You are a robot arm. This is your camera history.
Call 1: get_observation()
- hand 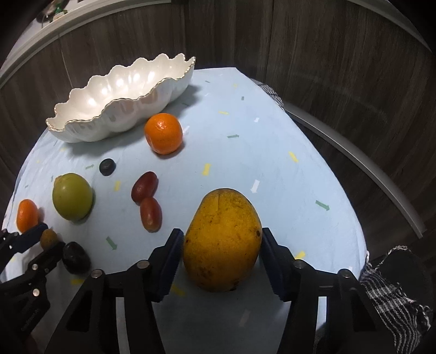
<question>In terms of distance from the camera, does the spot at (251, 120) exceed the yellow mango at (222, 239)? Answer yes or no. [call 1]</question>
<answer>yes</answer>
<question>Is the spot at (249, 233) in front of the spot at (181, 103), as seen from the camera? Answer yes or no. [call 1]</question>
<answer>yes</answer>
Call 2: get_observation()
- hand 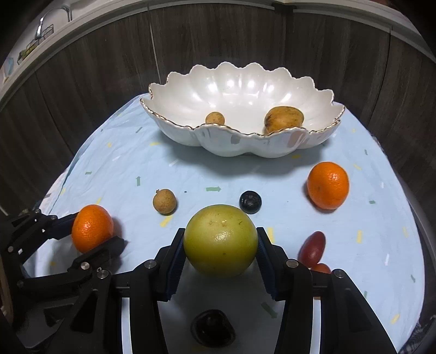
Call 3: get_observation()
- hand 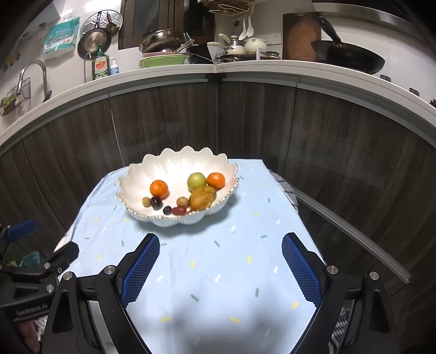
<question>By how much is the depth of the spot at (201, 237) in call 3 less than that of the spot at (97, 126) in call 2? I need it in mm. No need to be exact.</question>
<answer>106</answer>
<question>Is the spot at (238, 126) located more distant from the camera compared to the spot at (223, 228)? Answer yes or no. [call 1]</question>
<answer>yes</answer>
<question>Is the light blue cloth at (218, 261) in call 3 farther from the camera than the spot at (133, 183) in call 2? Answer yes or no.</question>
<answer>yes</answer>
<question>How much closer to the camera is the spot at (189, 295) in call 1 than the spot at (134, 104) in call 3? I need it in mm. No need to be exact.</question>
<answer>388</answer>
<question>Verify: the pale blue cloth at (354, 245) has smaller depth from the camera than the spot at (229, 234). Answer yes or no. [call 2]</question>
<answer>no</answer>
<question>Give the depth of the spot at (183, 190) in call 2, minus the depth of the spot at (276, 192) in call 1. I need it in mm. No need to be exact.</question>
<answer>25</answer>
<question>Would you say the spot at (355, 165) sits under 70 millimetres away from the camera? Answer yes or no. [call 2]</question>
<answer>no</answer>
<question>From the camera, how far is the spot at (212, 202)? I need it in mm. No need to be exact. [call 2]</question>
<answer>159</answer>
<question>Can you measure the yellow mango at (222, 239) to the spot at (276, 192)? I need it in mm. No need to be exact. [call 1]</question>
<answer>78</answer>
